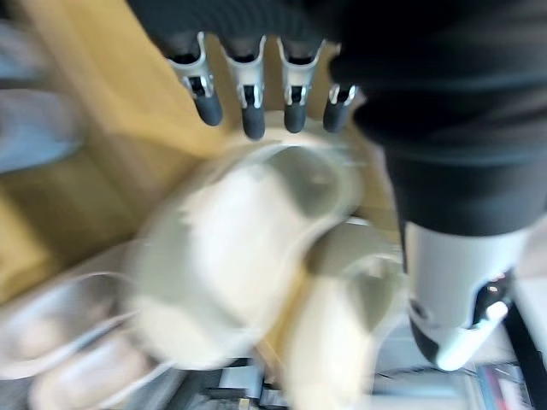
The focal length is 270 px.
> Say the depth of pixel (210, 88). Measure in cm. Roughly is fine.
Looks like 12 centimeters.
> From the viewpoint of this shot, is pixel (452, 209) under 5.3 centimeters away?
No
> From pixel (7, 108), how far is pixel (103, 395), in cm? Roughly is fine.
It's about 40 centimeters.
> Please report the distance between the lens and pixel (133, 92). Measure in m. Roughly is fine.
0.20 meters from the camera.
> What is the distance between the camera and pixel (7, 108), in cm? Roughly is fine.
Looks like 35 centimeters.
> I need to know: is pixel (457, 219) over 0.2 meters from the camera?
No
